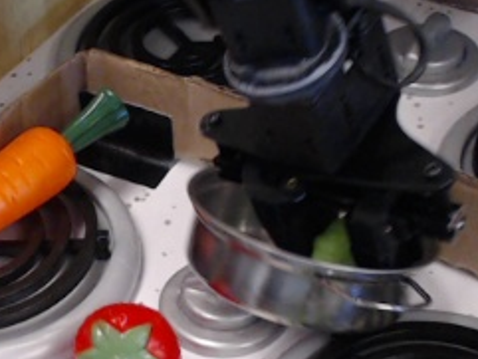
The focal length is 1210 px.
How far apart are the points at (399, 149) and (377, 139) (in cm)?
1.0
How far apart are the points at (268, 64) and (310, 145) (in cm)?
3.6
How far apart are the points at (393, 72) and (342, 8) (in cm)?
5.4
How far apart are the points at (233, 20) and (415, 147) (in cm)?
8.0
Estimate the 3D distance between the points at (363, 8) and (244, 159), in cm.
8.4
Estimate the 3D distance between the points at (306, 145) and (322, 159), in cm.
0.7
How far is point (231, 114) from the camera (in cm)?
44.4
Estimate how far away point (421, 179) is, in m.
0.393
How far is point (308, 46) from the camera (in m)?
0.368
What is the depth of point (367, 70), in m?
0.401
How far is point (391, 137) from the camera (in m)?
0.408
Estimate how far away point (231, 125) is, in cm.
44.0
